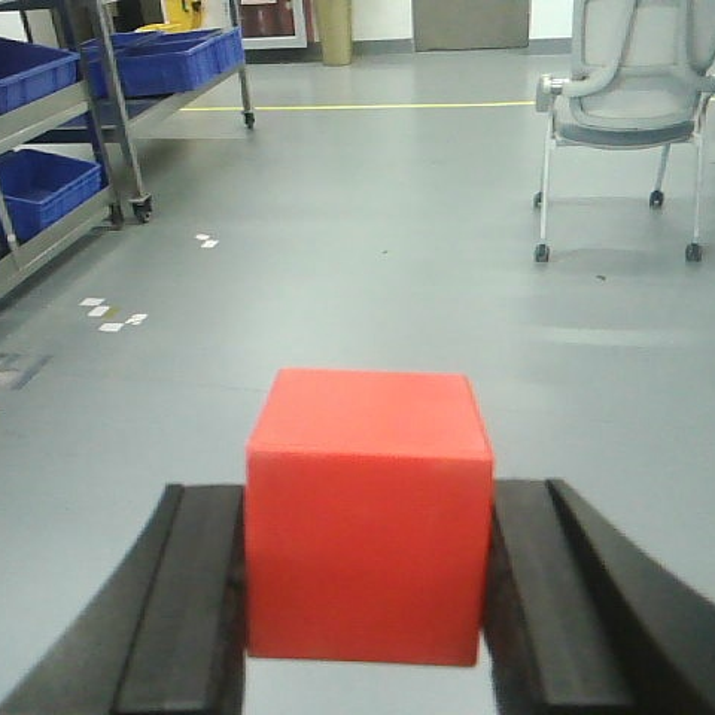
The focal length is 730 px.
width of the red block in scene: 3.2 cm
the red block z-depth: 9.6 cm
